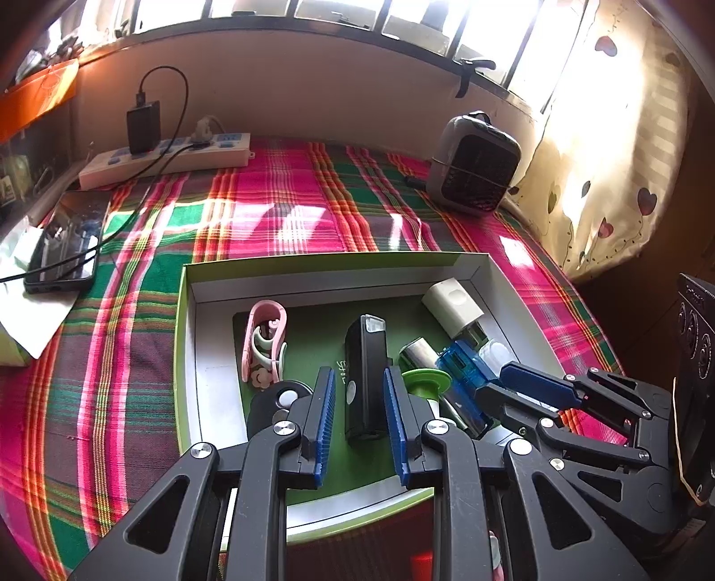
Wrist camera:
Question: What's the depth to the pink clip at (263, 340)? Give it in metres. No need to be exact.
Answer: 0.14

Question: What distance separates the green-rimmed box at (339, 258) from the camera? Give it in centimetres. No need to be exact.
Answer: 18

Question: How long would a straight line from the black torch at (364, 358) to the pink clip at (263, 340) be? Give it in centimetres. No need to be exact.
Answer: 6

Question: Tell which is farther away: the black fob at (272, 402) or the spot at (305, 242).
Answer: spot at (305, 242)

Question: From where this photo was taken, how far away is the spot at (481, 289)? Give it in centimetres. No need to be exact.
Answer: 24

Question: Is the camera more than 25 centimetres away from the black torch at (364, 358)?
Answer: No

